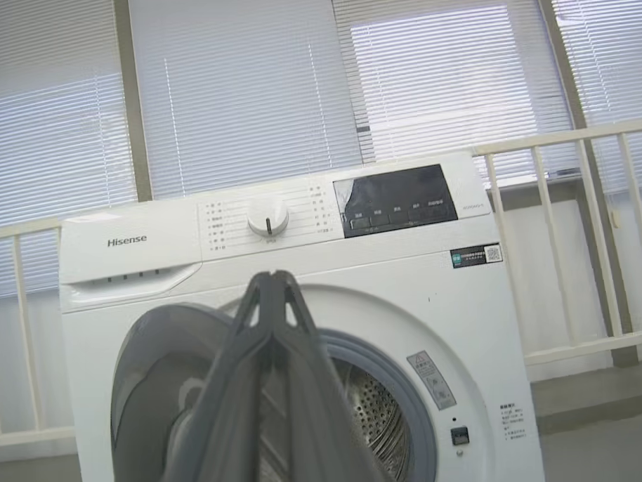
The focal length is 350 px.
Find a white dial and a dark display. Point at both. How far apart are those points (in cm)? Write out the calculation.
White dial: at (267, 219), depth ≈ 44.0 cm
Dark display: at (394, 199), depth ≈ 45.3 cm
Offset across the image ≈ 16.6 cm
Depth offset = 45.3 - 44.0 = 1.3 cm
Distance = √(offset across the image² + depth offset²) = √(16.6² + 1.3²) = 16.7 cm
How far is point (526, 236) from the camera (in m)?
1.31
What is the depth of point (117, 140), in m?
1.40
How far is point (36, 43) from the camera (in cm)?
145.9
